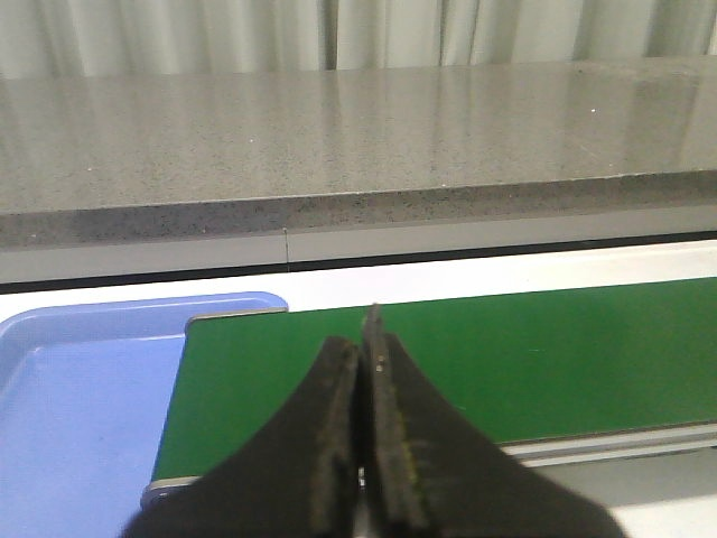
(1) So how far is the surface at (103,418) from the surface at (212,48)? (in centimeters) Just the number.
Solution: 87.2
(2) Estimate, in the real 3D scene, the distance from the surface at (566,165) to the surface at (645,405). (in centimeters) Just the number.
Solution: 35.5
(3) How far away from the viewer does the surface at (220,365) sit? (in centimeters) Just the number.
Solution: 38.9
